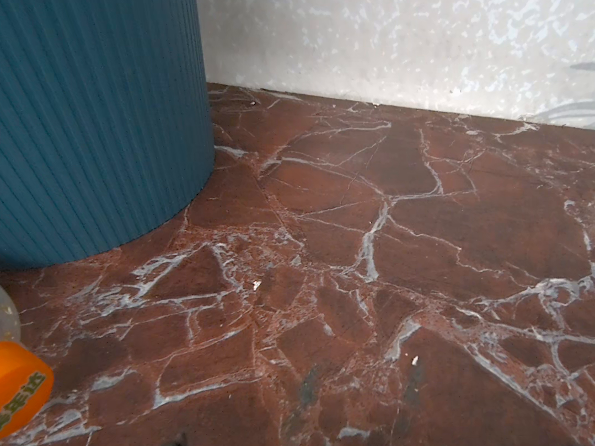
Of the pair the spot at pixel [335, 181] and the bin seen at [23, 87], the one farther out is the spot at pixel [335, 181].
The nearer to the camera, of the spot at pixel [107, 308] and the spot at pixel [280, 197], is the spot at pixel [107, 308].
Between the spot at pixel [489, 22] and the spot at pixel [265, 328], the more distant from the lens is the spot at pixel [489, 22].
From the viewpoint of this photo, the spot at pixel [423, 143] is 13.4in away.
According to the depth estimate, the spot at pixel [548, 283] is 8.7in from the camera.
